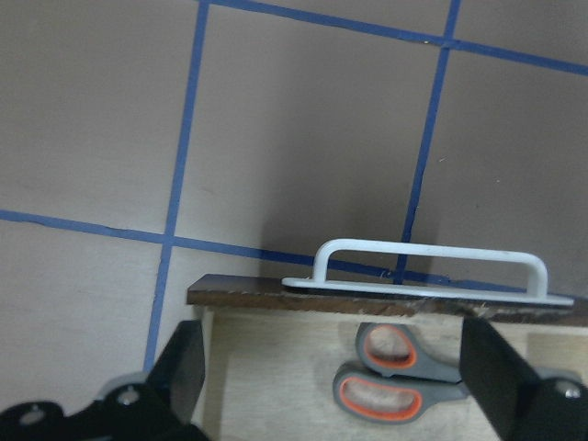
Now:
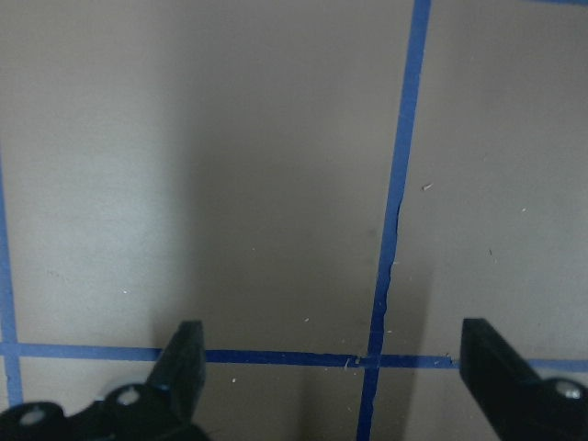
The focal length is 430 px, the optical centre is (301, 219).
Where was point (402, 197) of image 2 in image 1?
[425, 166]
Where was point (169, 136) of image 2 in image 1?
[291, 114]
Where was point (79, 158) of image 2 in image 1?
[236, 121]
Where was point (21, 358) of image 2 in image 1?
[173, 247]
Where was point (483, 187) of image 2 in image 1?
[474, 165]
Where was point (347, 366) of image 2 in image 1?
[382, 276]
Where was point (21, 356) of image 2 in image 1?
[173, 246]
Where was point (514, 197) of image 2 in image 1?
[492, 173]
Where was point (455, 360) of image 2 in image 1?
[452, 280]
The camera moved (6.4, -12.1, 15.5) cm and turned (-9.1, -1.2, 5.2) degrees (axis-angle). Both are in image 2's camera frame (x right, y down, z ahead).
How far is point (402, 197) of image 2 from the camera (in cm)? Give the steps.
In image 1: (425, 166)
Lens distortion: small
Corrected for the turn = (425, 166) rotated by (9.1, 1.2, -5.2) degrees = (431, 82)
Disparity in y = 82 − 197 = -115 px
Pixels from centre = 82 − 219 = -137 px
Depth = (focal length × move down − pixels from centre × move ahead) ÷ disparity = (430 × (-12.1) − (-137) × 15.5) ÷ (-115) = (-5203 − (-2123.5)) ÷ (-115) = -3079.5 ÷ (-115) = 26.8 cm
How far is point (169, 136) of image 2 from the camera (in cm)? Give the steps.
In image 1: (291, 114)
Lens distortion: small
Corrected for the turn = (291, 114) rotated by (9.1, 1.2, -5.2) degrees = (287, 39)
Disparity in x = 287 − 169 = 118 px
Pixels from centre = 287 − 301 = -14 px
Depth = (focal length × move right − pixels from centre × move ahead) ÷ disparity = (430 × 6.4 − (-14) × 15.5) ÷ 118 = (2752 − (-217)) ÷ 118 = 2969 ÷ 118 = 25.2 cm
